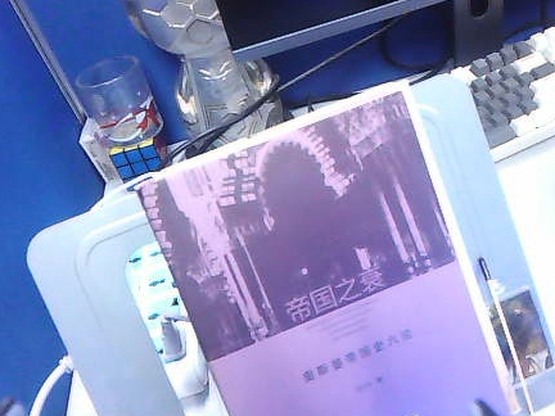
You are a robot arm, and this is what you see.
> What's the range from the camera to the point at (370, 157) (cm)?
30.5 cm
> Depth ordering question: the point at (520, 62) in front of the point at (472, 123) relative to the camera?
no
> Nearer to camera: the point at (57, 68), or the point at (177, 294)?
the point at (177, 294)
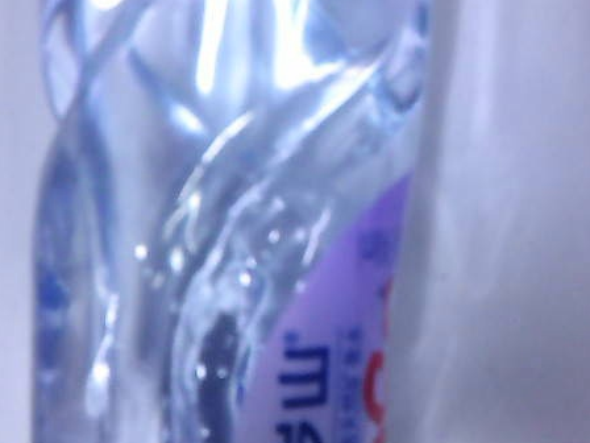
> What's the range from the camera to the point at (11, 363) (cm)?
14.0 cm
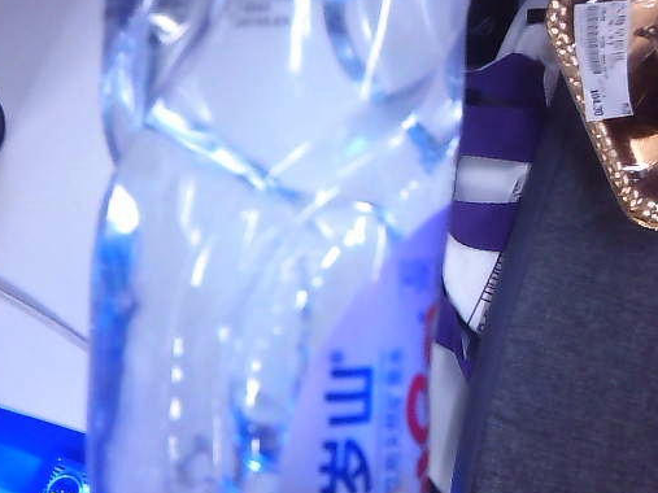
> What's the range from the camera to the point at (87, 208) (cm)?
38.3 cm
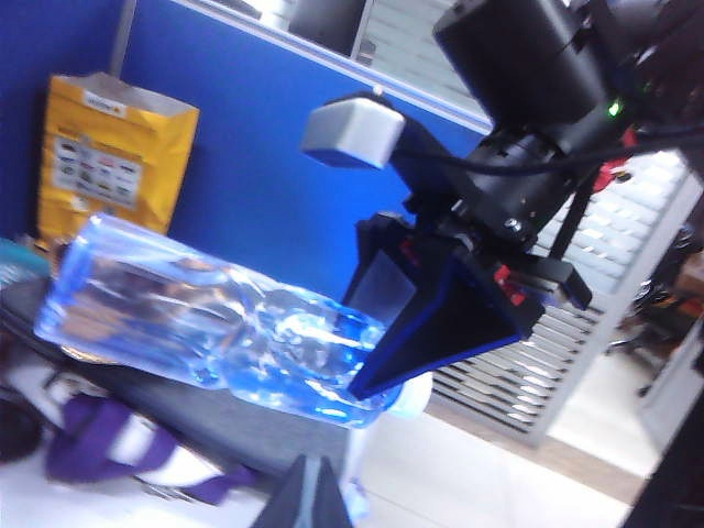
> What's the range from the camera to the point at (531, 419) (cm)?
173.8 cm
